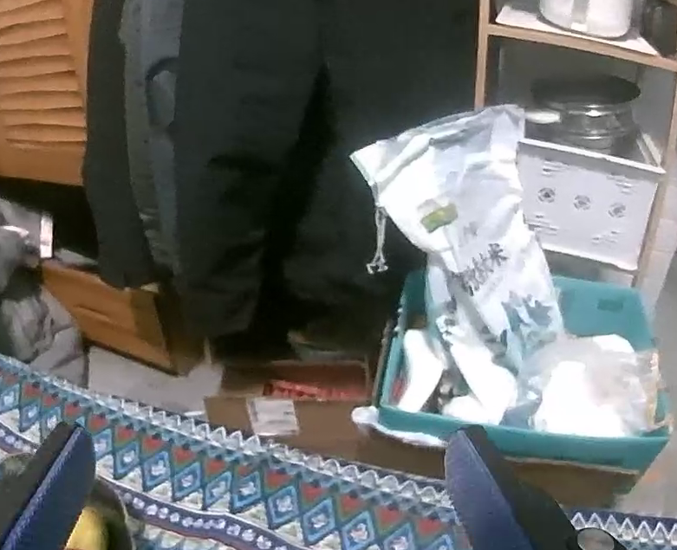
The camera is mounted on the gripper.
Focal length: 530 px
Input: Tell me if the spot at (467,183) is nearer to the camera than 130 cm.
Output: Yes
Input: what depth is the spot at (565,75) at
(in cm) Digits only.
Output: 85.5
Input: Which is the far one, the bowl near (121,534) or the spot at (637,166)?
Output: spot at (637,166)
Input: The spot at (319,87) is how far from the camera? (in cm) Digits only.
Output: 59.4
